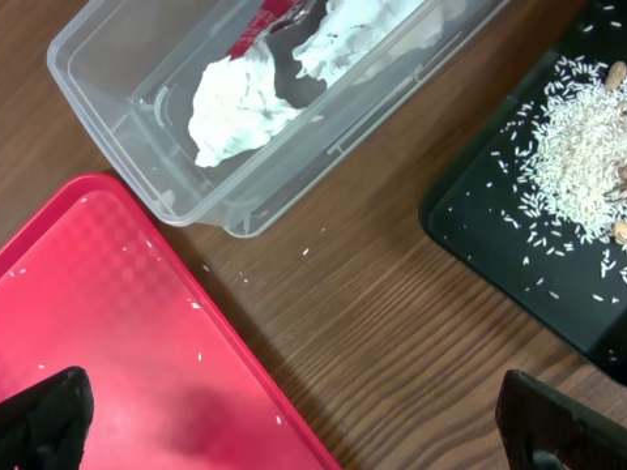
Judge whether the point at (500,366) lies more than 40 centimeters away from the camera.
No.
Where in the image do you see a red wrapper, and how far from the camera (in cm)?
(265,20), 32.9 centimeters
The black bin located at (494,248) — depth? (in cm) Just the number.
32.6
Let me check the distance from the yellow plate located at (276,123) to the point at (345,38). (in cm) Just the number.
Not found.
